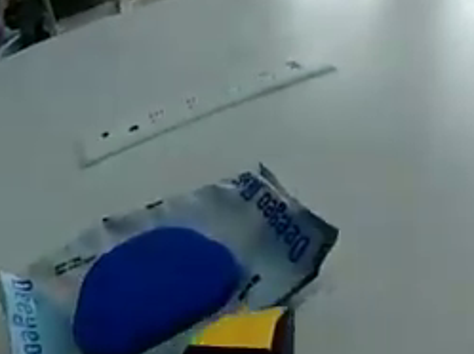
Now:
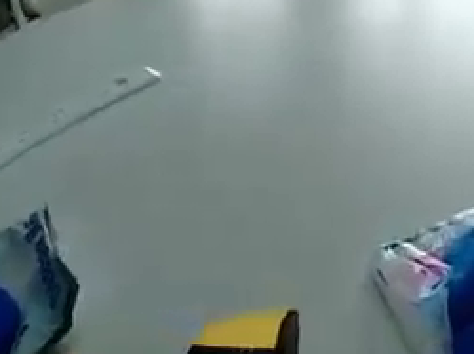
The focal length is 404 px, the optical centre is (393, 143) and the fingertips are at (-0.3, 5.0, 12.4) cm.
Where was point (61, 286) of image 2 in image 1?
[313, 238]
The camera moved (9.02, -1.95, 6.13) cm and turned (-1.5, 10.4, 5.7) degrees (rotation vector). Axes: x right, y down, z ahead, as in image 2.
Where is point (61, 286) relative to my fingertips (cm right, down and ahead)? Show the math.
Match in image 1: (313, 238)
Lens distortion: too large to triangulate
Estimated depth ≈ 14.1 cm
Right of the camera ≈ -16.7 cm
Down from the camera ≈ 7.2 cm
From the fingertips = (right, down, depth) - fingertips = (-16.7, 7.2, 14.1) - (-0.3, 5.0, 12.4) = (-16.4, 2.2, 1.7) cm
If I closed now, would that point be between the fingertips? no
